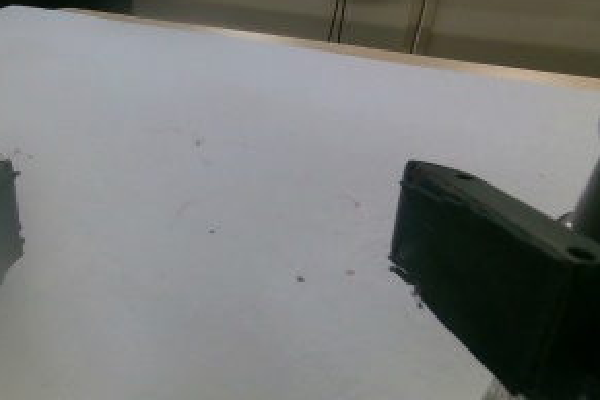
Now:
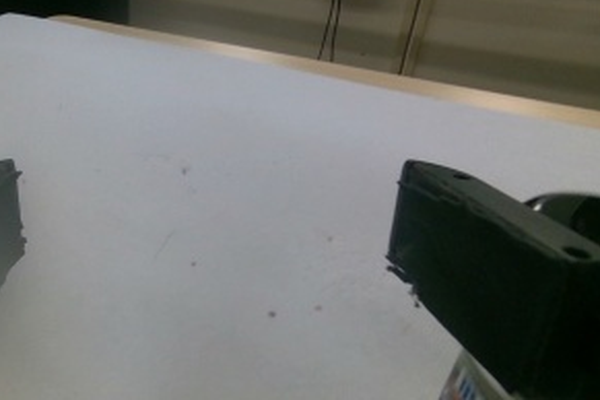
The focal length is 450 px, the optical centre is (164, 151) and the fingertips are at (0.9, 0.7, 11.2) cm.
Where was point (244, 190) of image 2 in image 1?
[261, 160]
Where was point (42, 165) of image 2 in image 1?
[49, 144]
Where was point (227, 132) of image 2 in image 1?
[241, 107]
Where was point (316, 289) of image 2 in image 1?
[346, 254]
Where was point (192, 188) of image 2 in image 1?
[207, 160]
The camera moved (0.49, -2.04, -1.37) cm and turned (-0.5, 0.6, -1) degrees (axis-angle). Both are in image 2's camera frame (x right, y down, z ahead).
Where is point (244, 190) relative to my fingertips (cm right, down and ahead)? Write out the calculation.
In image 1: (261, 160)
Lens distortion: small
Without the rotation = (261, 160) rotated by (0.5, -0.6, 1) degrees = (256, 158)
Parallax in y = 158 − 190 = -32 px
Pixels from centre = 158 − 151 = 7 px
Depth = (focal length × move down − pixels from centre × move ahead) ÷ parallax = (450 × (-2.04) − 7 × (-1.37)) ÷ (-32) = (-918 − (-9.59)) ÷ (-32) = -908.41 ÷ (-32) = 28.4 cm
Right of the camera = (x − centre x) × depth ÷ focal length = (244 − 164) × 28.4 ÷ 450 = 5.0 cm
Down from the camera = (y − centre y) × depth ÷ focal length = (190 − 151) × 28.4 ÷ 450 = 2.5 cm
Offset = (right, down, depth) − fingertips = (5.0, 2.5, 28.4) − (0.9, 0.7, 11.2) = (4.1, 1.8, 17.2) cm
Between the fingers? no
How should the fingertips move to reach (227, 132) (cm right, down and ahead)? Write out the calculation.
In image 1: (241, 107)
Lens distortion: small
Without the rotation = (241, 107) rotated by (0.5, -0.6, 1) degrees = (237, 104)
Parallax in y = 104 − 132 = -28 px
Pixels from centre = 104 − 151 = -47 px
Depth = (focal length × move down − pixels from centre × move ahead) ÷ parallax = (450 × (-2.04) − (-47) × (-1.37)) ÷ (-28) = (-918 − 64.39) ÷ (-28) = -982.39 ÷ (-28) = 35.1 cm
Right of the camera = (x − centre x) × depth ÷ focal length = (227 − 164) × 35.1 ÷ 450 = 4.9 cm
Down from the camera = (y − centre y) × depth ÷ focal length = (132 − 151) × 35.1 ÷ 450 = -1.5 cm
Offset = (right, down, depth) − fingertips = (4.9, -1.5, 35.1) − (0.9, 0.7, 11.2) = (4.0, -2.2, 23.9) cm
Between the fingers? no
